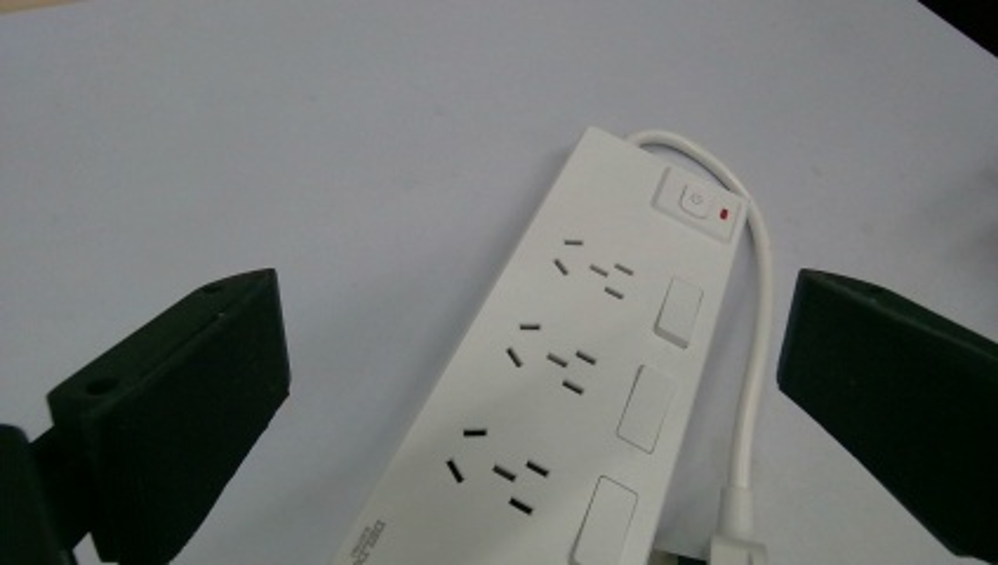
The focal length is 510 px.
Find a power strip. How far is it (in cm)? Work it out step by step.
Position in the image: (526, 481)
Opposite edges: (464, 338), (674, 459)
Size in pixels = sqrt((674 - 464)^2 + (459 - 338)^2) = 242 px
Actual size: about 8.3 cm
Distance from the camera = focal length * actual size / size in pixels = 510 * 8.3 / 242 = 17.5 cm
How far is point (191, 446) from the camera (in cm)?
6.5
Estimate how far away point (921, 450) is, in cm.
6.9
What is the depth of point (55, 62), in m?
0.245
